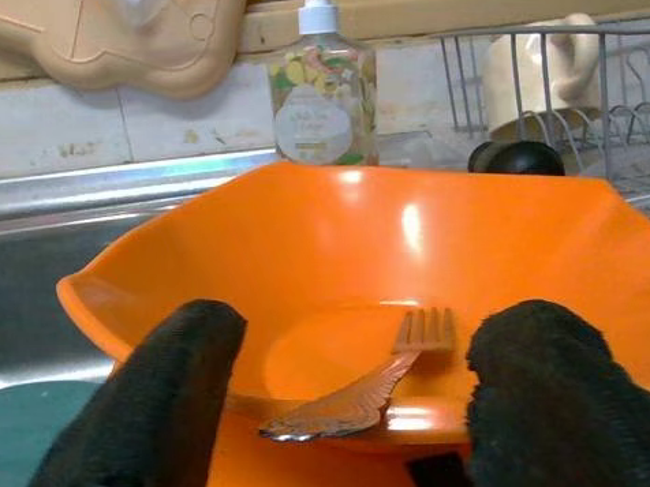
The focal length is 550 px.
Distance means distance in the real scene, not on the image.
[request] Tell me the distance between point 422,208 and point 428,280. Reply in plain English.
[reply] The distance of point 422,208 from point 428,280 is about 1.4 in.
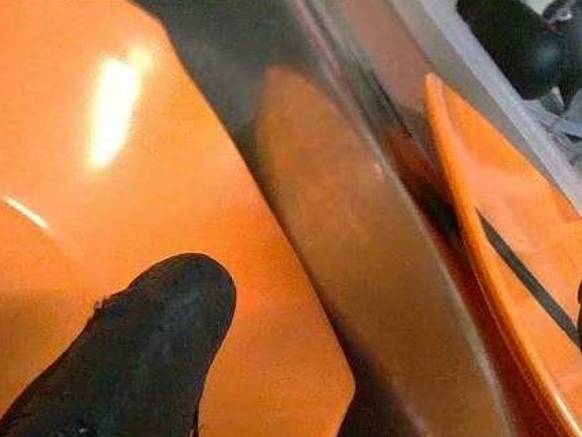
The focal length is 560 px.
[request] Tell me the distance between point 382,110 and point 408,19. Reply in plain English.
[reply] The distance of point 382,110 from point 408,19 is about 6.1 in.
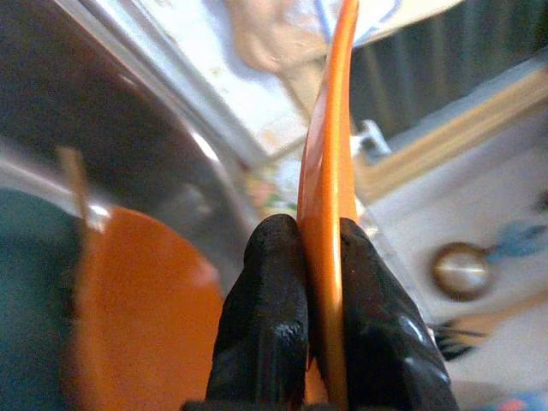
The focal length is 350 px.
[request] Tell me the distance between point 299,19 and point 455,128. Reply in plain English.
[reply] The distance of point 299,19 from point 455,128 is about 22.9 in.
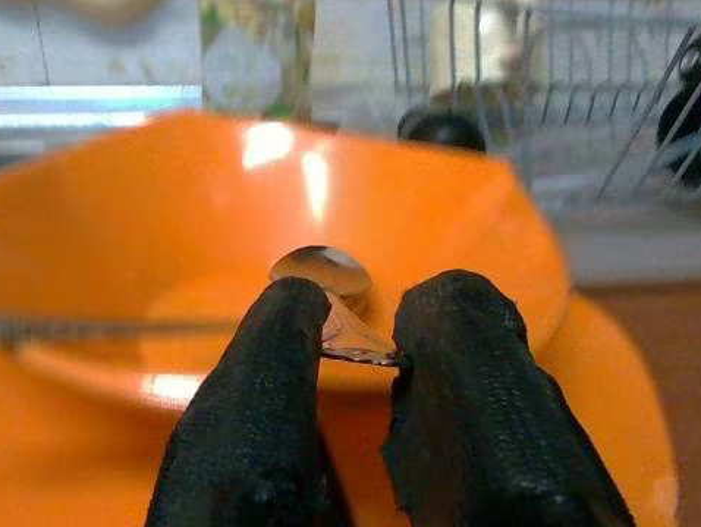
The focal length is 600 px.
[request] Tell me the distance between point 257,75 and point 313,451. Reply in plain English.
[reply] The distance of point 257,75 from point 313,451 is about 14.7 in.
